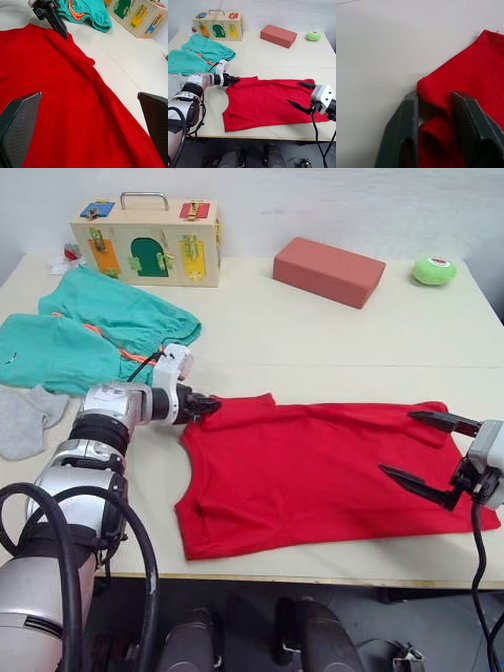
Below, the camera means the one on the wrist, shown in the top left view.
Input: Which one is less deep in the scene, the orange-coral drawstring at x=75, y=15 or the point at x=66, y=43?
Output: the point at x=66, y=43
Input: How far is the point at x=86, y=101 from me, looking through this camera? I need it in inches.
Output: It's roughly 9.7 in from the lens.
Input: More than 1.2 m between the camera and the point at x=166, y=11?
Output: No.
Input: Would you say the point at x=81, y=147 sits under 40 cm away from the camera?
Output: Yes.
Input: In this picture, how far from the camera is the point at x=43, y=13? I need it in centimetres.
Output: It's about 32.3 cm away.
